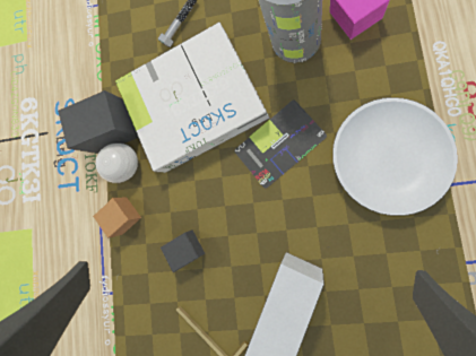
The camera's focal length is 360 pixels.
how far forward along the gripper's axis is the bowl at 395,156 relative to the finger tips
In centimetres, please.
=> Roughly 23.7 centimetres
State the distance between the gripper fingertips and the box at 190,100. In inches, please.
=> Roughly 10.8 inches
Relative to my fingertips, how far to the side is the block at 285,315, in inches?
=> 1.1 inches right
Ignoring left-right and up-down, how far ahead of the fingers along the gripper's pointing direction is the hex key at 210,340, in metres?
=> Roughly 0.196 metres
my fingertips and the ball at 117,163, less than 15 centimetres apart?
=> No
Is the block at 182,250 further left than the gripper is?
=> Yes
